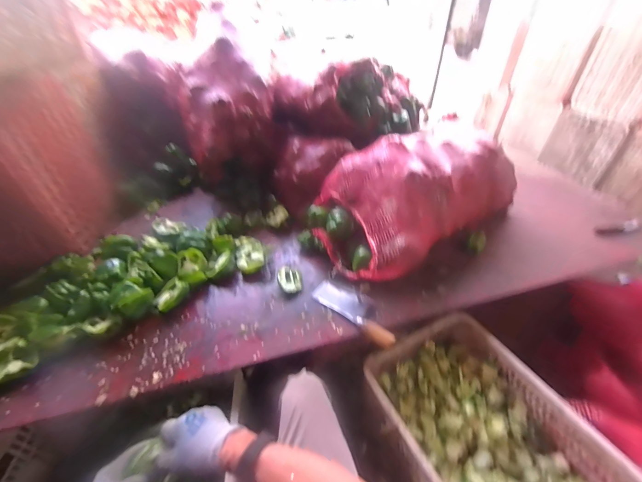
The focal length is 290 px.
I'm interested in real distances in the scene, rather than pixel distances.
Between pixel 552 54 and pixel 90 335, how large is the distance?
2.713 meters

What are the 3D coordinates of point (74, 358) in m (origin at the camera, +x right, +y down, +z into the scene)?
(-0.657, 0.312, 0.775)

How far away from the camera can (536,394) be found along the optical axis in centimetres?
73.5

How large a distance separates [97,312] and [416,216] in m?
0.981

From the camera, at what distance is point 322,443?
1.742ft

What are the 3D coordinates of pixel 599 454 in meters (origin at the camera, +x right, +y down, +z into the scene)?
(0.606, 0.463, 0.632)

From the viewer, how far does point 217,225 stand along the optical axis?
3.641 feet

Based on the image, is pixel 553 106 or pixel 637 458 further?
pixel 553 106

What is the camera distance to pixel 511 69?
211.0cm

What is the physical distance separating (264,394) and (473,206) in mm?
960

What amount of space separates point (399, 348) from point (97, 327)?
0.833 m

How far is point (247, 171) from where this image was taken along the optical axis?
140.5cm

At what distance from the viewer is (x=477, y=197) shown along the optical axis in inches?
36.97

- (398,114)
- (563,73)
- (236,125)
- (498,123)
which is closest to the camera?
(236,125)

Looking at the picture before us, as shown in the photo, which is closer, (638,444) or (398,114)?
(638,444)

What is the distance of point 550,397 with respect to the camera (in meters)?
0.710

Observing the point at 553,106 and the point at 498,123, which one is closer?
the point at 553,106

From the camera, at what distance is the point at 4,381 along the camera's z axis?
718mm

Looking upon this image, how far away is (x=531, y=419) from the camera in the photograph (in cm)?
72.9

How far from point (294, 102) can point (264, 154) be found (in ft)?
0.953

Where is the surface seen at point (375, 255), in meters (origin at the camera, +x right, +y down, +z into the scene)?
(0.143, 0.038, 0.767)

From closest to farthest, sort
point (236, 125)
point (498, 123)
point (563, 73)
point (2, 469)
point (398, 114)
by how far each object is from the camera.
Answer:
point (2, 469)
point (236, 125)
point (398, 114)
point (563, 73)
point (498, 123)

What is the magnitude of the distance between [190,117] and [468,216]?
1200mm
